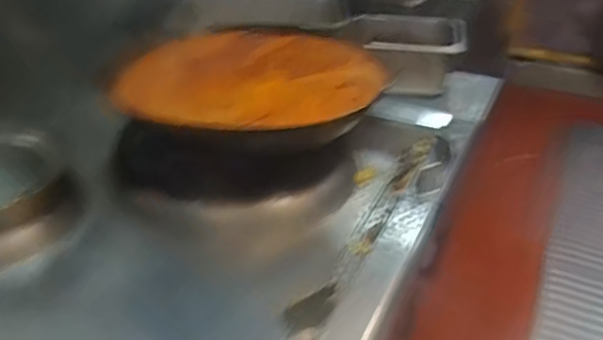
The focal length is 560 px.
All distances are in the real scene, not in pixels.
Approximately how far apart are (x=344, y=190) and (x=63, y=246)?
1.797ft

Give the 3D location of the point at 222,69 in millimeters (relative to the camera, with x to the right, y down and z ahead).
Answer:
(-161, -206, 1145)

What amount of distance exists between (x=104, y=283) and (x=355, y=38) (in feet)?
2.969

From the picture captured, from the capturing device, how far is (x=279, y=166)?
1049mm

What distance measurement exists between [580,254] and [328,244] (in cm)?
140.9

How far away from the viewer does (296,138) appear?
1025 mm

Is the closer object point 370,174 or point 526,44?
point 370,174

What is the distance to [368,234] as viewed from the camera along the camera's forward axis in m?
1.059

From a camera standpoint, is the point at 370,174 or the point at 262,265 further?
the point at 370,174

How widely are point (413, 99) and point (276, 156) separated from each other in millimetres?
486

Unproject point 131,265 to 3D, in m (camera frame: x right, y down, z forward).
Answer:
(-0.299, 0.168, 0.983)

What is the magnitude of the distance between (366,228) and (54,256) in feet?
1.895

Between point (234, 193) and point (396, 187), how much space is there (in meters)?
0.358

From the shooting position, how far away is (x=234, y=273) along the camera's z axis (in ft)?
3.293

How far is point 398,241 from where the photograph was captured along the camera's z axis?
3.282ft

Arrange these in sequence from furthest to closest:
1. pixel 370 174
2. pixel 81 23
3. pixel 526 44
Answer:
1. pixel 526 44
2. pixel 81 23
3. pixel 370 174

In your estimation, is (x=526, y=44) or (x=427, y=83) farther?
(x=526, y=44)

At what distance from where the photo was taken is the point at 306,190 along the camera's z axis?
106.3cm

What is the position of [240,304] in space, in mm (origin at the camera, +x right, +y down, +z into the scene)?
(-108, 239, 993)

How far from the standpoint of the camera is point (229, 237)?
1008mm

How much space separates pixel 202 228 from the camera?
1007 mm

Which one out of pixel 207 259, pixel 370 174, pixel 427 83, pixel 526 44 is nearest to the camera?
pixel 207 259

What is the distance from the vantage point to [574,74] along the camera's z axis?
2650 mm
